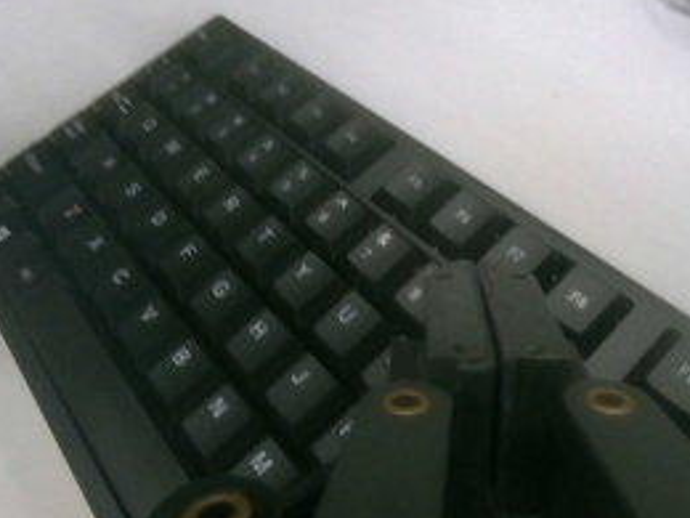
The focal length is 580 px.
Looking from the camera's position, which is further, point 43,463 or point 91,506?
point 43,463

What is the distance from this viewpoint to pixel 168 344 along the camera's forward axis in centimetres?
15.8

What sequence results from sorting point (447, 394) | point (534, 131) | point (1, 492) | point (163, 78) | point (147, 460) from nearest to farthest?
point (447, 394), point (147, 460), point (1, 492), point (534, 131), point (163, 78)

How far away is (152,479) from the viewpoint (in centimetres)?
13.9

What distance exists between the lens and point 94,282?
0.584ft

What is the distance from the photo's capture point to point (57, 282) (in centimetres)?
18.4

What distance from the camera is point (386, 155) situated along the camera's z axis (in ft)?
0.571

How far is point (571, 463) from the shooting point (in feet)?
0.212

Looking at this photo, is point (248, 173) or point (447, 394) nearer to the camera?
point (447, 394)

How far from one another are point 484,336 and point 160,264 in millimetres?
117

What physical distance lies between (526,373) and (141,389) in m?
0.115

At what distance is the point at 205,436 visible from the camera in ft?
0.456

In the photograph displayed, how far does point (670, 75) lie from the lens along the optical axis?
18.7 cm

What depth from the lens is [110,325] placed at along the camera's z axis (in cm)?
16.9

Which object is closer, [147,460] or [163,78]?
[147,460]

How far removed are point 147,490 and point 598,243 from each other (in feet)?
0.437

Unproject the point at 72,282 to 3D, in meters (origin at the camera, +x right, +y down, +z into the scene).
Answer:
(-0.081, 0.007, 0.186)

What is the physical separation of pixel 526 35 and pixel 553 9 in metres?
0.019

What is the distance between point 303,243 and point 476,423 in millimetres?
100

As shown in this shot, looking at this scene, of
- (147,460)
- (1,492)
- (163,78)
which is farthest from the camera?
(163,78)

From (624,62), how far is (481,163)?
68mm

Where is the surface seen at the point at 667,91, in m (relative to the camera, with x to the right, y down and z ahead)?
(0.110, -0.057, 0.184)

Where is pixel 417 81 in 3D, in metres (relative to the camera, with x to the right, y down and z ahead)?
(0.028, -0.068, 0.220)
